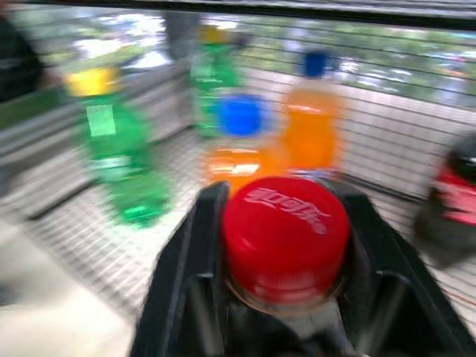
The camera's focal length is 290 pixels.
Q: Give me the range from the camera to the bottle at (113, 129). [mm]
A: About 248mm
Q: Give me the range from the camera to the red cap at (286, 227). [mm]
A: About 65mm
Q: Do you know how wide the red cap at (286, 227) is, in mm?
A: About 27mm
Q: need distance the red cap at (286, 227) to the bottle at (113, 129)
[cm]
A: About 22.1cm
